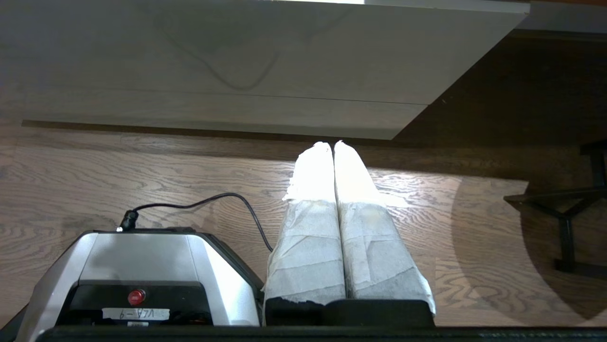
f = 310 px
Quick sanity check: the point near (564, 213) more than 20 inches out from the camera?
yes
Does the camera see the surface at (444, 99) at a greater distance than the surface at (143, 254)?
yes
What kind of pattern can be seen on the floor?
The floor has a wood grain pattern.
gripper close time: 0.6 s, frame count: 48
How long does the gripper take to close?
The gripper takes 0.6 s to close.
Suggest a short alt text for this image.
Gripper camera view over a wooden floor
Between the surface at (399, 147) and the point near (564, 213), what's the distance? Roughly is fine.
roughly 19 inches
how far away is the surface at (426, 266) from the camera in this shot
Roughly is fine.
32 inches, roughly.
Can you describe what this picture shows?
Two gripper fingers wrapped in whitish tape point across a brown wooden floor toward a pale panel, with a silver and black device and a thin black cable at the left.
